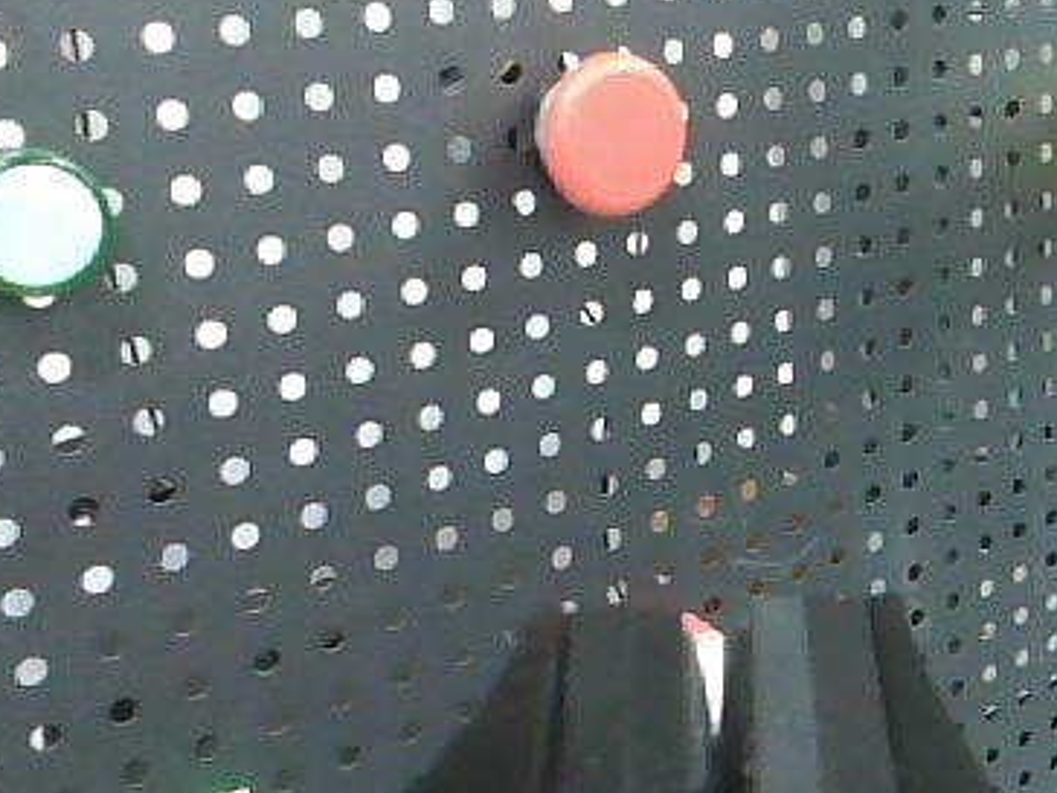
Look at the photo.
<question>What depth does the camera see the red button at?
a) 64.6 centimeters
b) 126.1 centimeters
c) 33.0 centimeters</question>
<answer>c</answer>
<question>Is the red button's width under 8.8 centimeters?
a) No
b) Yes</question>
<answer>b</answer>
